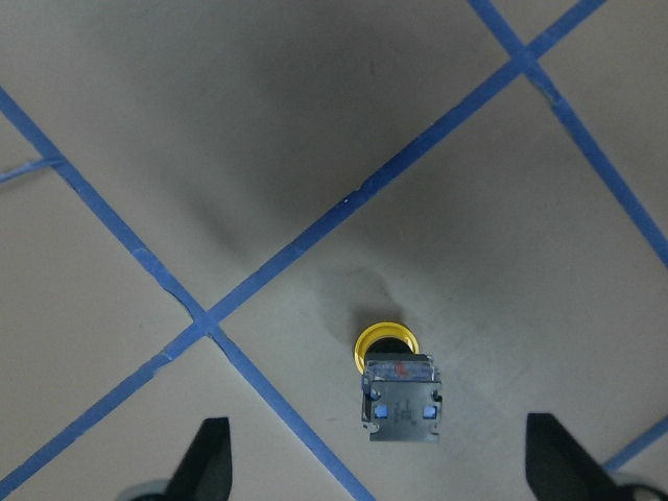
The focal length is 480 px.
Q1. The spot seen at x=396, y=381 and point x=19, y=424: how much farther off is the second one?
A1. About 7.4cm.

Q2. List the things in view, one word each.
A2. tape, connector, ring, gripper

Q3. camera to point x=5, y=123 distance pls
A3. About 27.1cm.

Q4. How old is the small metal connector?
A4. Can't tell from the photo.

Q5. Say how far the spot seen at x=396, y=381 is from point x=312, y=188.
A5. About 12.0cm.

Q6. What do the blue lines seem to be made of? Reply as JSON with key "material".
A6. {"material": "tape"}

